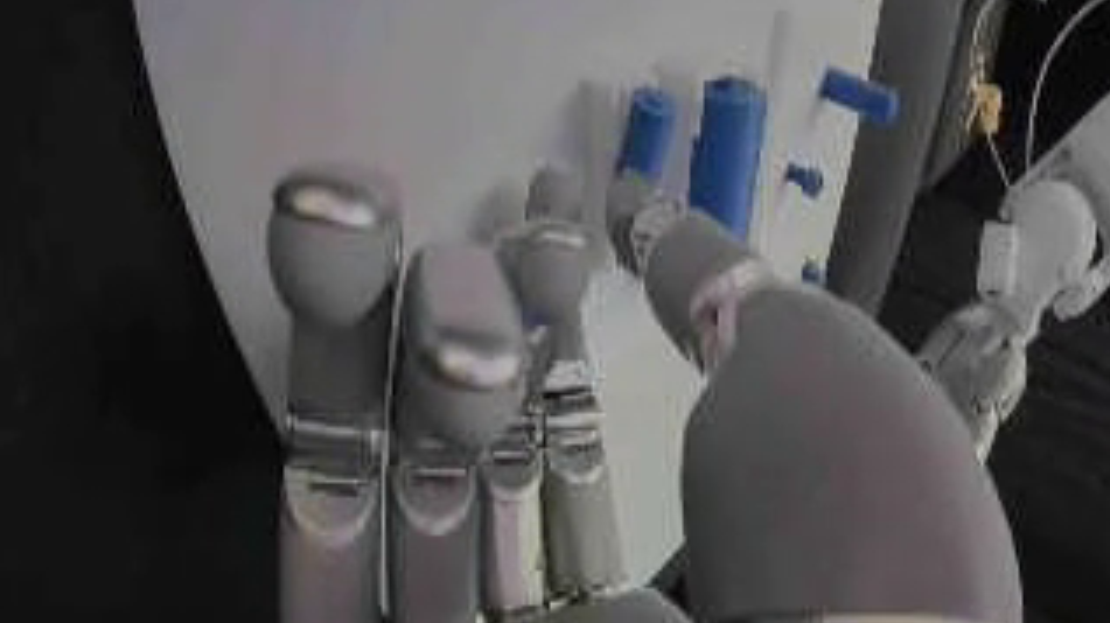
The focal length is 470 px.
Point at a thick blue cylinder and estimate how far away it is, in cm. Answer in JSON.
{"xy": [737, 113], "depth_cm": 15.1}
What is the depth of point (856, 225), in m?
0.423
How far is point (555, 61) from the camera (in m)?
0.127
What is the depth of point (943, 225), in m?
2.134
